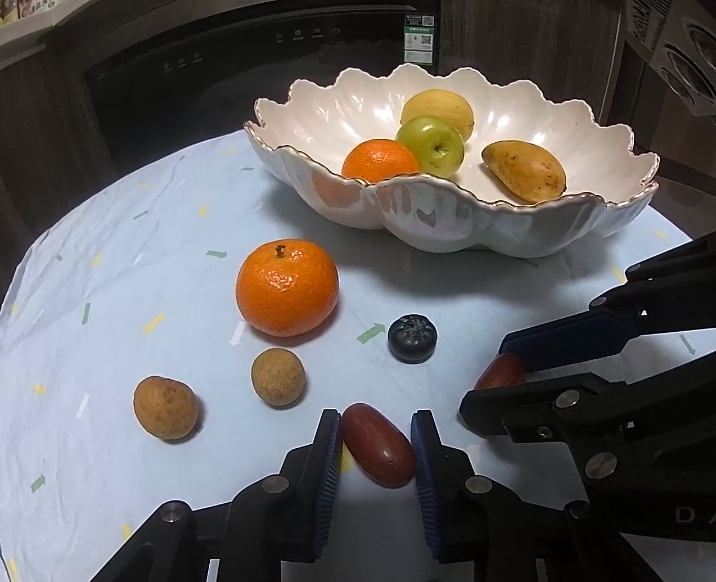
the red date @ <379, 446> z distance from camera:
102 mm
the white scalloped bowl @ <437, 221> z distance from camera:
132 mm
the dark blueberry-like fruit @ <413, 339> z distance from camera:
139 mm
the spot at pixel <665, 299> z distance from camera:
85 mm
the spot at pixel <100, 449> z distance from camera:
113 mm
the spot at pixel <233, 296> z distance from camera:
176 mm
